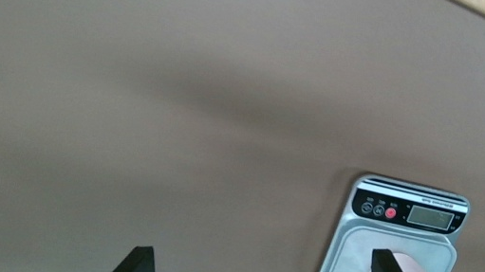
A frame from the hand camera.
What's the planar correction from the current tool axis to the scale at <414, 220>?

The in-plane displacement from the gripper axis to the scale at <414, 220> amounts to 15.3cm to the right and 7.6cm down.

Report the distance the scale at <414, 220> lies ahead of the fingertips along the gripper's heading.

In the gripper's forward direction, the gap from the tips to the scale at <414, 220> measures 24.5cm.

